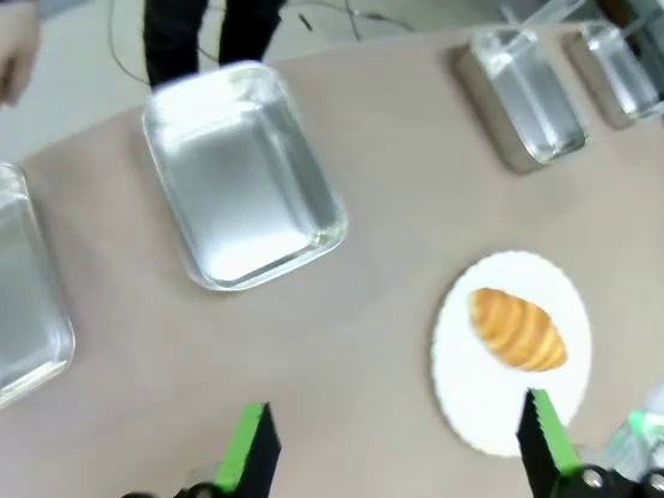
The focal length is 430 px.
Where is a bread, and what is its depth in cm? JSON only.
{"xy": [518, 331], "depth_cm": 41.4}
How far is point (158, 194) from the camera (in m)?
0.35
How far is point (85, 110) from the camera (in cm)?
111.2
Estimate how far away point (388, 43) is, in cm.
45.5
